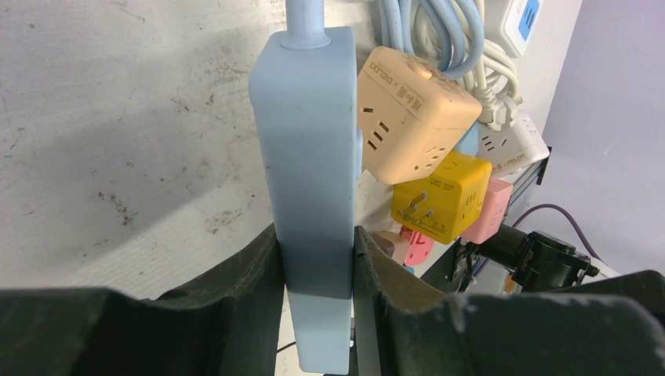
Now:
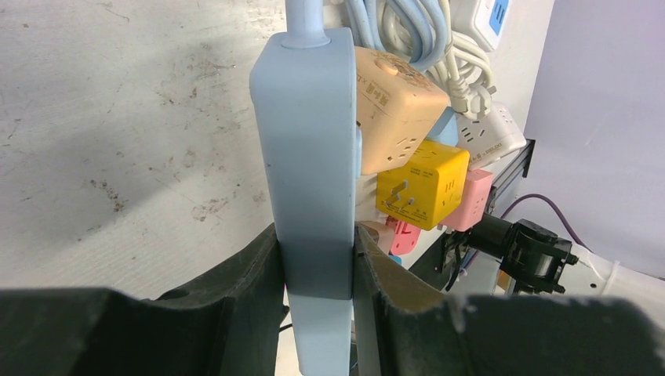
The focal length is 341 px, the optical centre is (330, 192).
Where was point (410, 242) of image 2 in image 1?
[424, 252]
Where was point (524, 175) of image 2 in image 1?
[538, 183]
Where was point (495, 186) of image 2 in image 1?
[511, 195]
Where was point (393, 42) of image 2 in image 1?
[424, 45]
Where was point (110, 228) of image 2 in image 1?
[118, 242]
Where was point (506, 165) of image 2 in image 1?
[521, 173]
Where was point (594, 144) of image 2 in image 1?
[614, 154]
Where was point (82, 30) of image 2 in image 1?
[94, 32]
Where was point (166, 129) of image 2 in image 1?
[180, 138]
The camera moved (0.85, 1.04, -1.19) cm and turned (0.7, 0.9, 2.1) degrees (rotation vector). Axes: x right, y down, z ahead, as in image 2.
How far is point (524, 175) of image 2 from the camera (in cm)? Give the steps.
Same point in image 1: (538, 183)
Lens distortion: small
Without the rotation = (538, 183) rotated by (-0.7, -0.9, -2.1) degrees = (530, 180)
Shift in x = 530 - 524 = 6 px, too small to triangulate
Depth by eye ≈ 77.7 cm
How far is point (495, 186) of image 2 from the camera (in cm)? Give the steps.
Same point in image 1: (511, 195)
Lens distortion: small
Without the rotation = (511, 195) rotated by (-0.7, -0.9, -2.1) degrees = (504, 193)
Shift in x = 504 - 495 = 9 px, too small to triangulate
Depth by eye ≈ 63.2 cm
